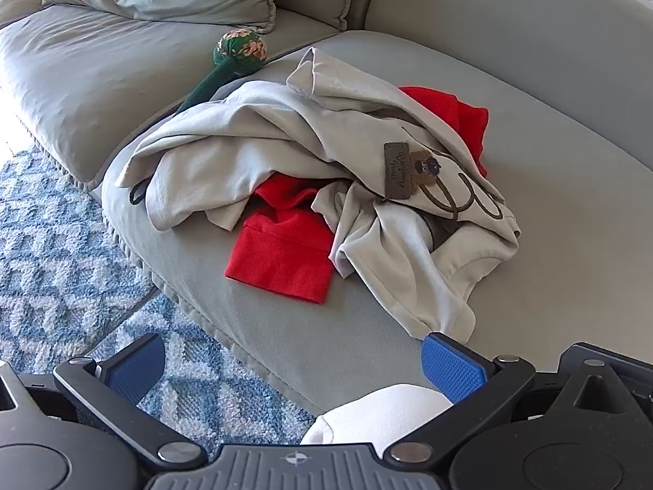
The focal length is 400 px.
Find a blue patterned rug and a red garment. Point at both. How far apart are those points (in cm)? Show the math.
Blue patterned rug: pixel (42, 286), depth: about 72.2 cm
Red garment: pixel (282, 248), depth: about 31.4 cm
Offset in the image plane: about 54.5 cm
Depth offset = 72.2 - 31.4 = 40.8 cm
Distance = sqrt(offset in the image plane^2 + depth offset^2) = sqrt(54.5^2 + 40.8^2) = 68.1 cm
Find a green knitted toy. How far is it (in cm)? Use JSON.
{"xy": [241, 50], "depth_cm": 54.5}
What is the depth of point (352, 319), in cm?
29.6
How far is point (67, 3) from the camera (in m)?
0.832
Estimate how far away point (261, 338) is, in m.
0.320
